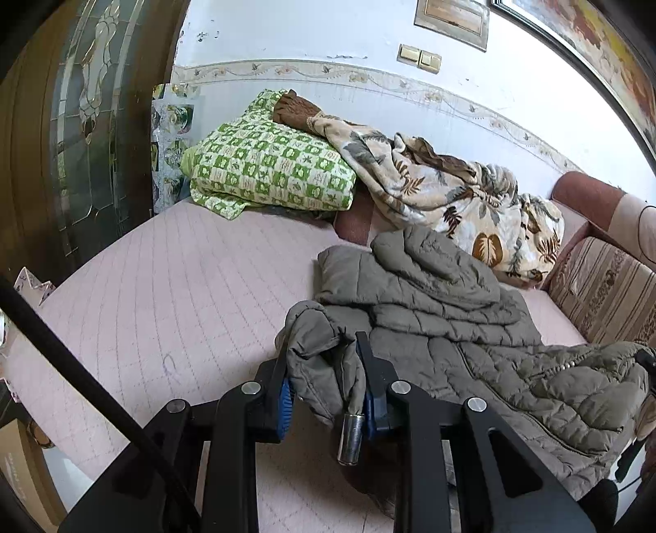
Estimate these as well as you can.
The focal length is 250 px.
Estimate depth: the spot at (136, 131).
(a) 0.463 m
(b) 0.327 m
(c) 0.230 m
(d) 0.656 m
(d)
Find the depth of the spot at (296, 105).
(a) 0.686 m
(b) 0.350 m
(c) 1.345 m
(a)
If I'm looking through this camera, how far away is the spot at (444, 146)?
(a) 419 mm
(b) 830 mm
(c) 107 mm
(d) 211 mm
(b)
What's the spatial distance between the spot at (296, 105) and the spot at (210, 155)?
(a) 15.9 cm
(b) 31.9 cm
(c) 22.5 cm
(b)
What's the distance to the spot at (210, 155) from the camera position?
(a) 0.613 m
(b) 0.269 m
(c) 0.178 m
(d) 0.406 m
(a)
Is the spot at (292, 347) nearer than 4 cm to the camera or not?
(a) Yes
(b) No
(b)
